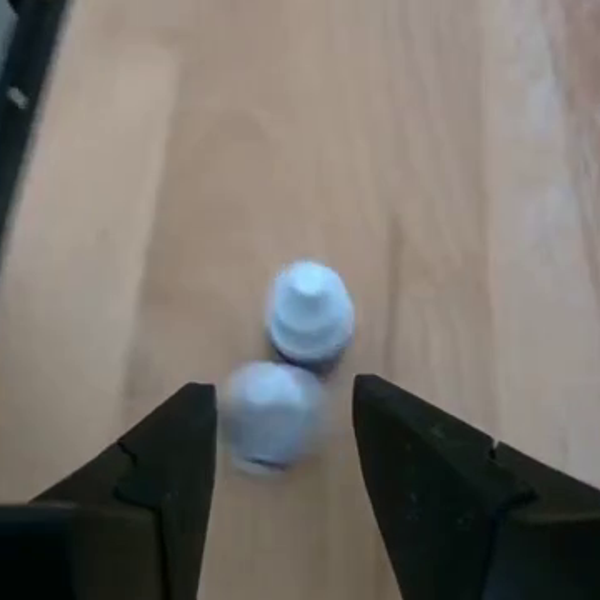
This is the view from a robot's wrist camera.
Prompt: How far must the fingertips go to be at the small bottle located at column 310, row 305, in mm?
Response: About 21 mm from the small bottle located at column 310, row 305.

